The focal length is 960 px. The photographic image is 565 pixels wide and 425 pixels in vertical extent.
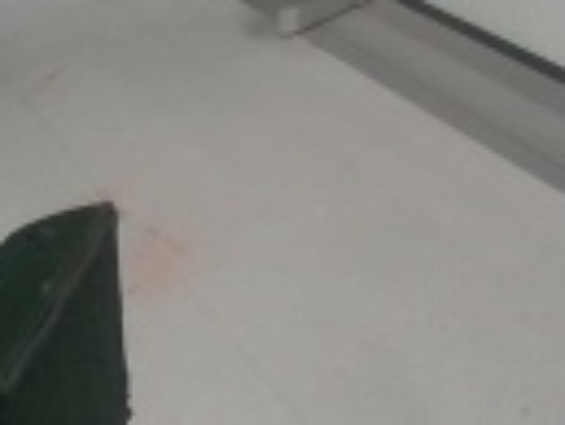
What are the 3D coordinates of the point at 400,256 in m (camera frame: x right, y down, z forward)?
(0.028, 0.010, 0.222)

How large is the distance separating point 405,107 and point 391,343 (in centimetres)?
8.7

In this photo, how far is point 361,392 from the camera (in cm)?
19.4

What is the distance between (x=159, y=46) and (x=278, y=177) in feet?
0.30

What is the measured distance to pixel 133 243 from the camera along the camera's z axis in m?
0.24

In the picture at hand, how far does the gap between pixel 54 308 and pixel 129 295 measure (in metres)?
0.15

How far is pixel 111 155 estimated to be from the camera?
0.28 metres

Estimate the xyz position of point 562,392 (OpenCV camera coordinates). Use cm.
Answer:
(5.5, 3.5, 18.3)

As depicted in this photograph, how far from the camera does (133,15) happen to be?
343 mm

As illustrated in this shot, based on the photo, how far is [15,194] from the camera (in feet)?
0.89

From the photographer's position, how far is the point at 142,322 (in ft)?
0.73

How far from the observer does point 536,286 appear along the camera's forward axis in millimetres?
206

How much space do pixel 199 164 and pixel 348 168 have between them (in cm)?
4.3

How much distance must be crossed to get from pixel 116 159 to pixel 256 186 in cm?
4.7

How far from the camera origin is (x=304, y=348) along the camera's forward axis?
0.674ft

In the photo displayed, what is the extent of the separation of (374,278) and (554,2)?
0.251 feet

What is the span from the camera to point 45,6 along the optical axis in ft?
1.19

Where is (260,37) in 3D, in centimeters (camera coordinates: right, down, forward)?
(-0.7, -5.7, 31.2)
